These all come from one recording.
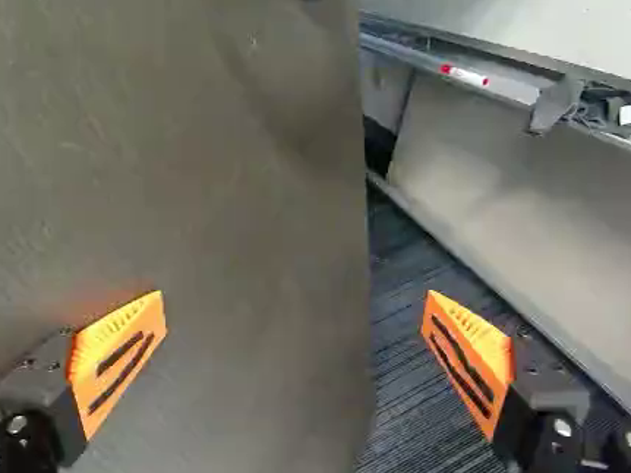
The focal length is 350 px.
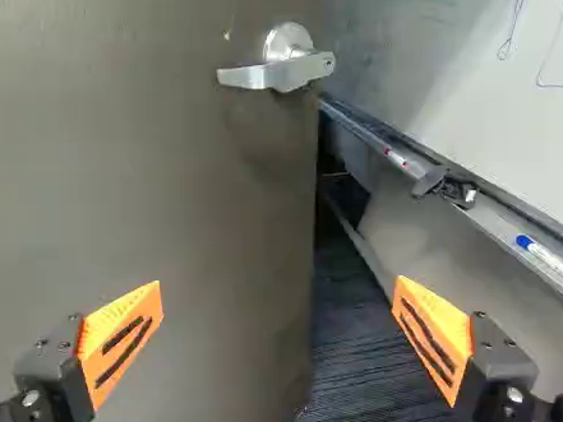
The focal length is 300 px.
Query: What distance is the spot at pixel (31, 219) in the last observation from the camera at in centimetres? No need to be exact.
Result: 28 cm
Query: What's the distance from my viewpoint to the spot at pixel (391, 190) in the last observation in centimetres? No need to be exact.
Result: 137 cm
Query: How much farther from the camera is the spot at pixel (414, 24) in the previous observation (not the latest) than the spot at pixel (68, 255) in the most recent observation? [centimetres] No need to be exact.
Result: 58 cm
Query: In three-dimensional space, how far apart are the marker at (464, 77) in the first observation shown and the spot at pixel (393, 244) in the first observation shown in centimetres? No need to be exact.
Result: 69 cm
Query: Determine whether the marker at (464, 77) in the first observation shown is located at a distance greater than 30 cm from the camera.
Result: yes
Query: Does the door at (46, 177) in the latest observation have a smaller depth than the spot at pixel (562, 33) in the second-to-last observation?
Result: yes
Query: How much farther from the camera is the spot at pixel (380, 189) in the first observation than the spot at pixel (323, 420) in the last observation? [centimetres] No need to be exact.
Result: 53 cm
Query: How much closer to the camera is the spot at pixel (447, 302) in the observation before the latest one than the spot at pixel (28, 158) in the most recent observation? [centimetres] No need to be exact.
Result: 9 cm
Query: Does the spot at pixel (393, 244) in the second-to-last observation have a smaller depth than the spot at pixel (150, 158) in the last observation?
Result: no
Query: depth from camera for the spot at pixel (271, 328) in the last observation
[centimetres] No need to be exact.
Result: 64 cm
